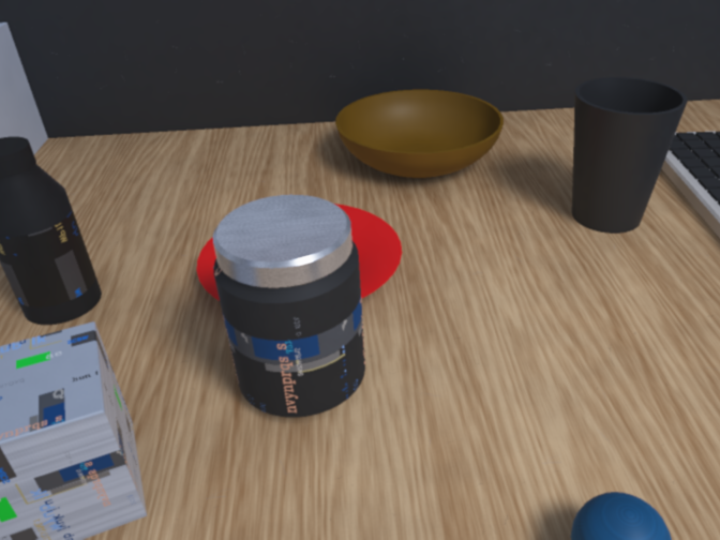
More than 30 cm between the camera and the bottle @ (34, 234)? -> yes
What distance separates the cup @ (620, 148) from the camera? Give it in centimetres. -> 43.9
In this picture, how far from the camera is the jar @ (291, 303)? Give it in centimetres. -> 29.9
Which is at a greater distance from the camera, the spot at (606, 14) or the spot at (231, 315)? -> spot at (606, 14)
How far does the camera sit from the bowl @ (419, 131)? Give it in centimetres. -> 64.4
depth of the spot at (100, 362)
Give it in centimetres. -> 29.2
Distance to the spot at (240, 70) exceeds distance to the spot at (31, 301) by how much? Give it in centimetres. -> 24.1
